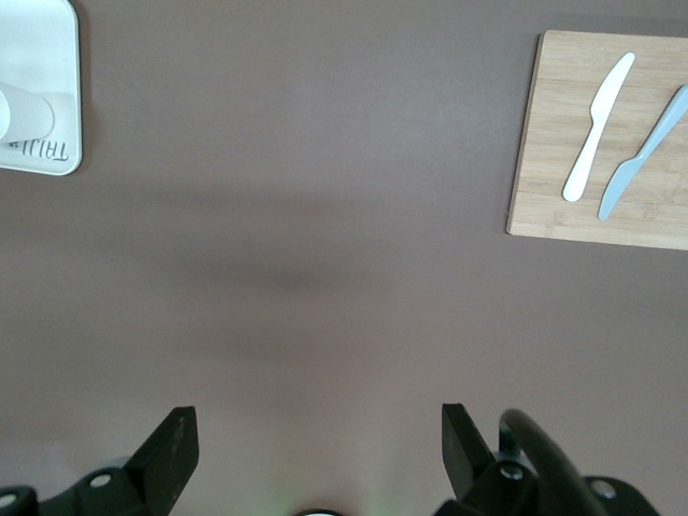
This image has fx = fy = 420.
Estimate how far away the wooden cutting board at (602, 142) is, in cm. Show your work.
Actual size ≈ 23.9 cm
Edge pixels: (597, 241), (609, 34)
Apparent size = sqrt((609 - 597)^2 + (241 - 34)^2) = 207 px
Distance from the camera = focal length * actual size / apparent size = 420 * 23.9 / 207 = 48.5 cm
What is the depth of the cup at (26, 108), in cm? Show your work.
Actual size ≈ 5.5 cm
Edge pixels: (26, 91), (26, 139)
Apparent size = 139 - 91 = 48 px
Distance from the camera = focal length * actual size / apparent size = 420 * 5.5 / 48 = 48.1 cm
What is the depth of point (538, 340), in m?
0.577
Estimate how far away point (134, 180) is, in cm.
55.0
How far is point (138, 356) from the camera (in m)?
0.615
